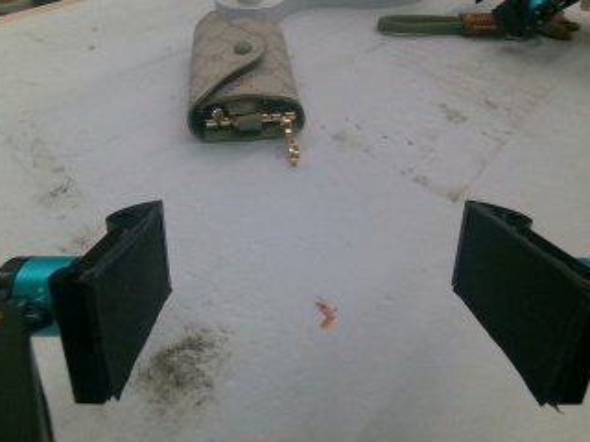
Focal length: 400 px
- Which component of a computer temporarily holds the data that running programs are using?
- Random-access memory (RAM)
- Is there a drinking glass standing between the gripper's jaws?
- No, there is no drinking glass there.
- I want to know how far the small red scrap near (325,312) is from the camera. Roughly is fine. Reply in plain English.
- Approximately 15 centimetres.
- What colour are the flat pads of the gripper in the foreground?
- Black
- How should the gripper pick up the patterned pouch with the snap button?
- Gently, by its sides
